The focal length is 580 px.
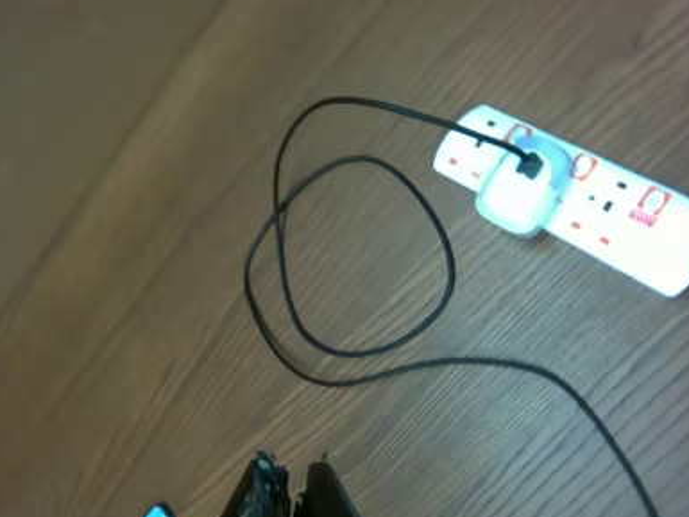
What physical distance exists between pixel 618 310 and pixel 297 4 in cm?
42.7

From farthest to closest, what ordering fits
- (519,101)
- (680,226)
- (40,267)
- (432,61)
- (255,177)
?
(40,267) → (255,177) → (432,61) → (519,101) → (680,226)

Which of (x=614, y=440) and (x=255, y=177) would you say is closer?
(x=614, y=440)

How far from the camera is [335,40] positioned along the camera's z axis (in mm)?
584

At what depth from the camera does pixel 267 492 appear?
7.8 cm

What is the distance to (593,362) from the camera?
1.479ft

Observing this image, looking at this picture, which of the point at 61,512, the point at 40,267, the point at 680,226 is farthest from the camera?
the point at 40,267

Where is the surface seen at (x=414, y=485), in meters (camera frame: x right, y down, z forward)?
(0.059, 0.194, 0.494)

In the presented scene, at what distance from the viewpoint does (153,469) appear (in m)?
0.614

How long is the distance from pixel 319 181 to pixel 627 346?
301 mm

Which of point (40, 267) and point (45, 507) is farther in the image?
point (40, 267)

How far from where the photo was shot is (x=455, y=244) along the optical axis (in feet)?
1.662

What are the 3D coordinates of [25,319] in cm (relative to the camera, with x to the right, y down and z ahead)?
(-42.1, 8.0, 73.4)

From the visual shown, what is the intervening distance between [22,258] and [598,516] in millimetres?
689

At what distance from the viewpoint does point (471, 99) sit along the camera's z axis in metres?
0.518

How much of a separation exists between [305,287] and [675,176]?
31.7cm

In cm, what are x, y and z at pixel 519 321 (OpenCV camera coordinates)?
(14.0, 5.1, 47.7)

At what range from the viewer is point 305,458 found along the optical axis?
0.539 meters

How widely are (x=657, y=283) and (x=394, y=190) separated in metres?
0.224

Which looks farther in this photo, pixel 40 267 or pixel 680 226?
pixel 40 267

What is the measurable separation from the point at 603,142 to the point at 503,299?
144 mm

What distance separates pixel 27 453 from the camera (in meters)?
0.703

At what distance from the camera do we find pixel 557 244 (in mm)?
473
